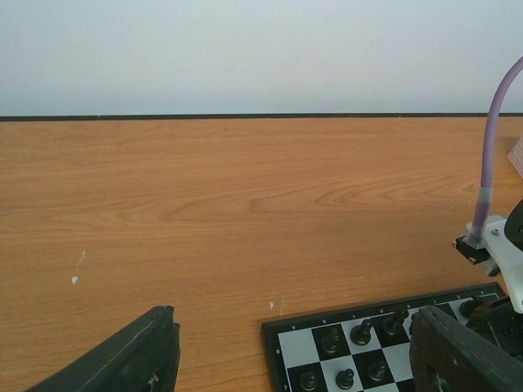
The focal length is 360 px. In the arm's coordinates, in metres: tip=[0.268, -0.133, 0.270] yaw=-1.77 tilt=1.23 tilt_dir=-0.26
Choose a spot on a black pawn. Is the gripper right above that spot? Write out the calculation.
Black pawn: at (345, 376)
Where the gripper would land: below the image
Offset right in the image ≈ 0.077 m
Offset up in the image ≈ 0.070 m
Image right, in the arm's axes = (cos(yaw), sin(yaw)) = (cos(-1.77), sin(-1.77)) = (-0.198, -0.980)
Image up, in the arm's axes = (-sin(yaw), cos(yaw)) = (0.980, -0.198)
Move = offset right * image right + offset up * image up = 0.077 * (-0.198, -0.980) + 0.070 * (0.980, -0.198) = (0.053, -0.089) m
New position = tip + move = (0.268, -0.133) + (0.053, -0.089) = (0.321, -0.222) m
Length of the move = sqrt(0.053^2 + (-0.089)^2) = 0.104 m
Lined up (within 0.02 m)? 0.104 >= 0.02, so no
